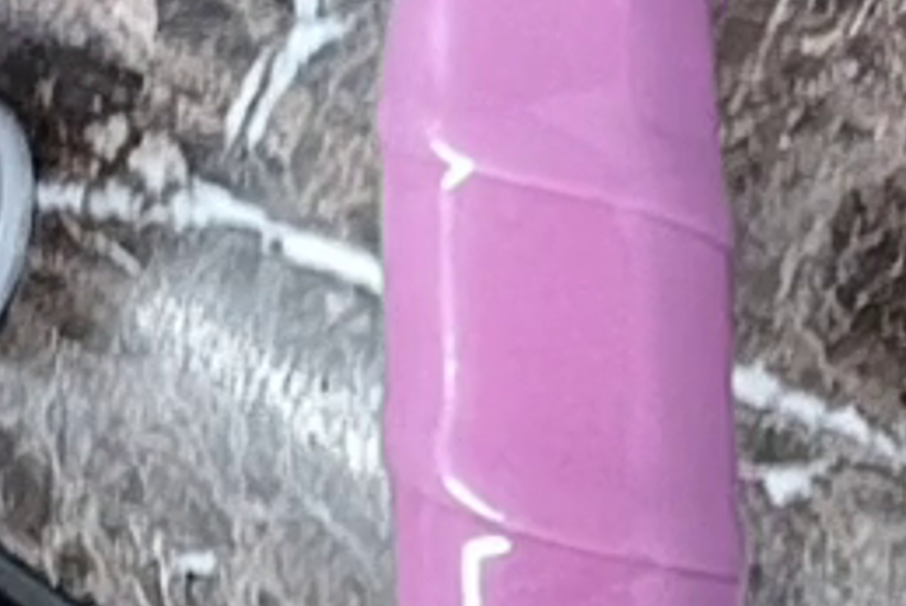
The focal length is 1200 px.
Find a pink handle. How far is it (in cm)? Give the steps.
Position in the image: (557, 232)
Edges: (395, 486), (734, 472)
Size in the image = sqrt((734 - 395)^2 + (486 - 472)^2) = 339 px
Physical size: about 2.3 cm
Depth = focal length * physical size / size in the image = 1200 * 2.3 / 339 = 8.1 cm
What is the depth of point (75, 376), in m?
0.242
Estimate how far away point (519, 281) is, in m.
0.079
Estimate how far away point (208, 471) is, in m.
0.236
